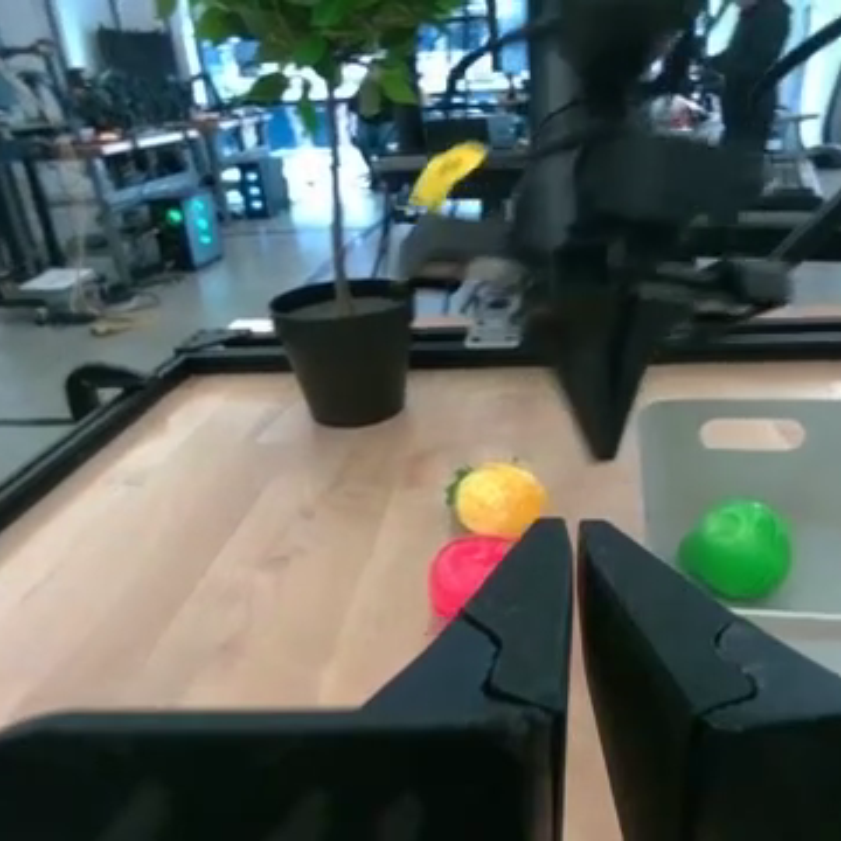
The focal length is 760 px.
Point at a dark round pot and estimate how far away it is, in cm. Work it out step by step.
Position in the image: (349, 349)
Endpoints: (288, 353), (407, 353)
Span in pixels = 407 - 288 = 119 px
Physical span: about 9.4 cm
Distance from the camera = focal length * physical span / span in pixels = 760 * 9.4 / 119 = 60.0 cm
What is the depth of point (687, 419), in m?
0.439
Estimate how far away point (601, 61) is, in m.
0.313
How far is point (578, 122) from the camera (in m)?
0.334
